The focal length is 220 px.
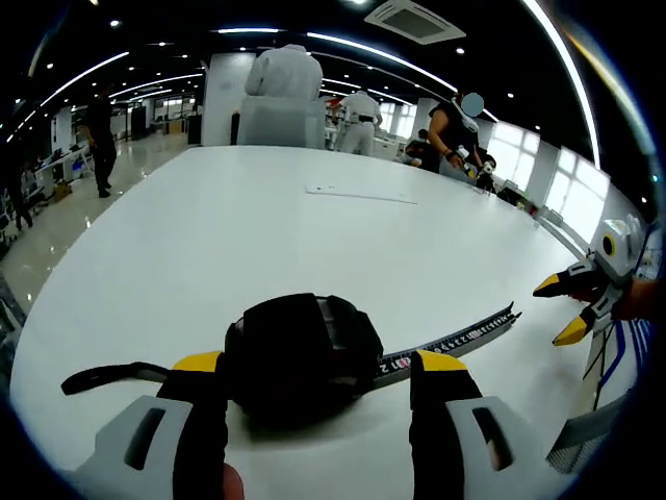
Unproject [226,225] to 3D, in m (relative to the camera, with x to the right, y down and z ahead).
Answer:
(-0.150, -0.041, 0.297)

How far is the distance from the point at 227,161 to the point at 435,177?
1.007m

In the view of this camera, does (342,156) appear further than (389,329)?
Yes

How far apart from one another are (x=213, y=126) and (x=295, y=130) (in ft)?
12.308

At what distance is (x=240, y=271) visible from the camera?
228mm

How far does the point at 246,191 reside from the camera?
41.5 centimetres

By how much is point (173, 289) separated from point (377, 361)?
0.667 feet

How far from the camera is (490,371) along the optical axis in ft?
0.523

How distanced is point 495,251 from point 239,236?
0.528 metres

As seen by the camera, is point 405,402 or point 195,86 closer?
point 405,402

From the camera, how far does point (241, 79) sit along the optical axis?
9.886 ft

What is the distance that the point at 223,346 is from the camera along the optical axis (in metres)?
0.152

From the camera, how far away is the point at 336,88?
206.53 inches

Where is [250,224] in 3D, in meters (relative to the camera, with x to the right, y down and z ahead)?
(-0.116, -0.043, 0.309)

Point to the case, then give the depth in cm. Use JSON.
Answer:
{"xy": [303, 349], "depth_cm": 8.4}

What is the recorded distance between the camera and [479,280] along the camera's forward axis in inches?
11.65

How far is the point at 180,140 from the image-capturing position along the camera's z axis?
3.885 m
